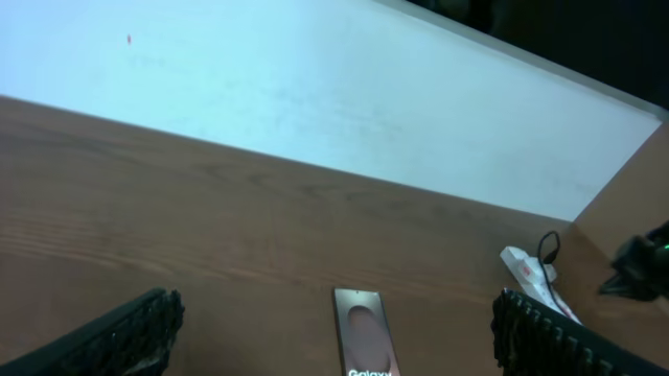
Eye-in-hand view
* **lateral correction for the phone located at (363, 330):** Right
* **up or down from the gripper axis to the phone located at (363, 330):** Down
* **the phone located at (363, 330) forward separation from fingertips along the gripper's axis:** 26.2 centimeters
